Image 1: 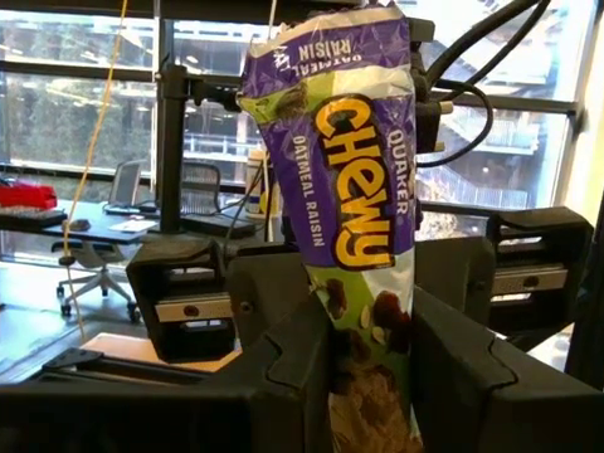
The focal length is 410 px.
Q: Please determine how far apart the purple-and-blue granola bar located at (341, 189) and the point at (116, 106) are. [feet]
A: 12.2
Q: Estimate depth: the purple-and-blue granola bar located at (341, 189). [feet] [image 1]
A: 0.3
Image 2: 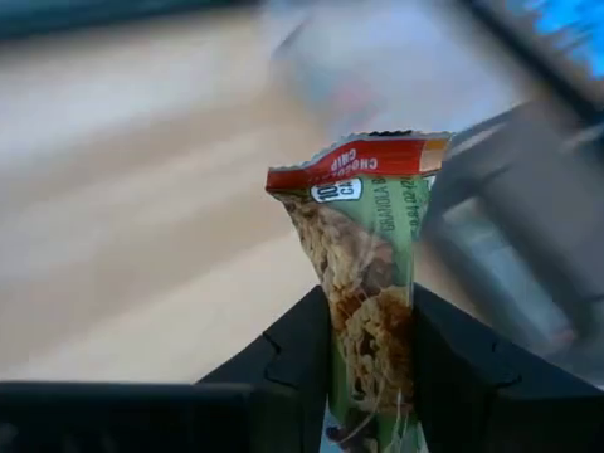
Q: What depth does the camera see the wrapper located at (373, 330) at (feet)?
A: 0.3
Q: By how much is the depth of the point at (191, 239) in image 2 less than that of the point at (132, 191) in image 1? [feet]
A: 8.8
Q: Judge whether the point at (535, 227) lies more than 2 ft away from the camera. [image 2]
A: No.
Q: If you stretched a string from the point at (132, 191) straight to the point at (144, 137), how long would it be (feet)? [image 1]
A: 1.9
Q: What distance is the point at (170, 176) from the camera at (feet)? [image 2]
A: 1.0
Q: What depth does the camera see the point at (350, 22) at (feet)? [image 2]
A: 1.6
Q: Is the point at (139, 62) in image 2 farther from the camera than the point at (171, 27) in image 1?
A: No.
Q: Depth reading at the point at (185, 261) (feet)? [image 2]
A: 0.9
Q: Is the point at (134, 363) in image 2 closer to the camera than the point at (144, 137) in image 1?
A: Yes.
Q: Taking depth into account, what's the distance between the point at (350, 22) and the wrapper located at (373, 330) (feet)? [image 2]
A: 1.6
